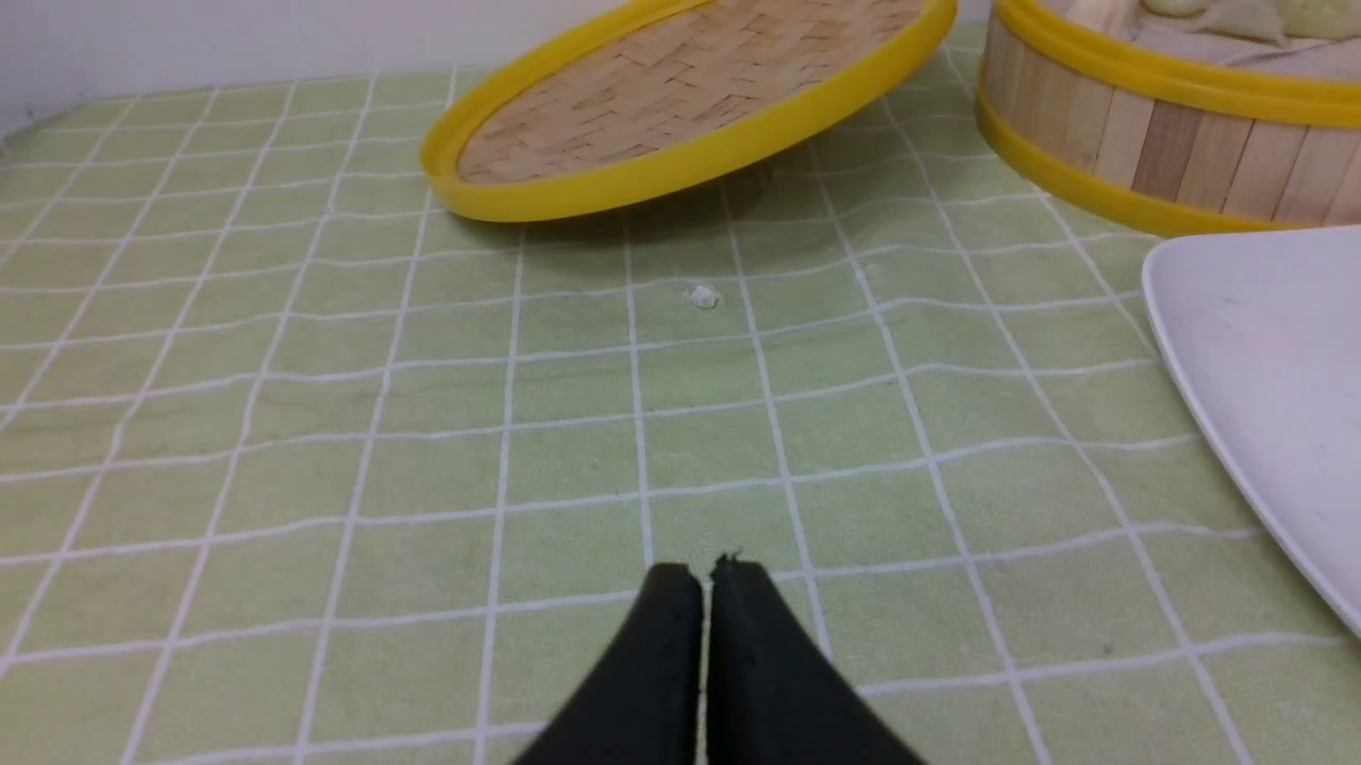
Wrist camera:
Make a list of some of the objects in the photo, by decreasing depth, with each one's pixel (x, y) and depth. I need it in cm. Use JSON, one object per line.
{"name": "yellow woven basket lid", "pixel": [641, 100], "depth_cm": 50.7}
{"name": "white plate", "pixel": [1259, 335], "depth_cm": 34.6}

